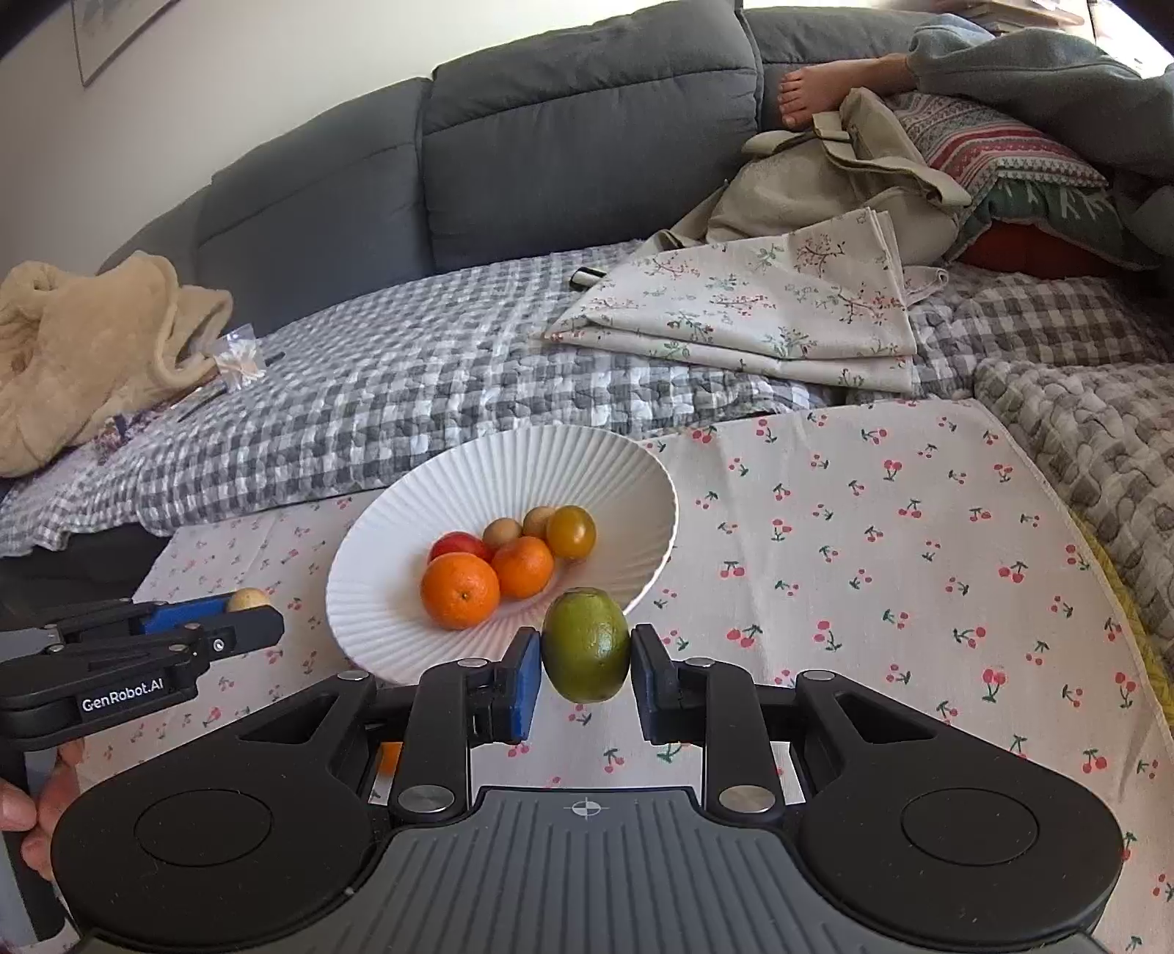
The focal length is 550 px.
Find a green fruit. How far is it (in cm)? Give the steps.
Location: (585, 630)
Opposite edges: (585, 588), (585, 703)
Size in pixels = 703 - 588 = 115 px
Physical size ≈ 3.0 cm
Depth = focal length · physical size / size in pixels = 550 · 3.0 / 115 = 14.3 cm
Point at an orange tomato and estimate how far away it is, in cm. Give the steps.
Location: (523, 564)
Opposite edges: (514, 540), (534, 594)
Size in pixels = √((534 - 514)² + (594 - 540)²) = 58 px
Physical size ≈ 3.2 cm
Depth = focal length · physical size / size in pixels = 550 · 3.2 / 58 = 30.3 cm
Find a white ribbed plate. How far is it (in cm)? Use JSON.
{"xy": [511, 472], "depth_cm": 38.0}
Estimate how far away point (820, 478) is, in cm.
32.9
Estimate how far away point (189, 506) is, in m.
0.498
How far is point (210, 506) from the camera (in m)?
0.490
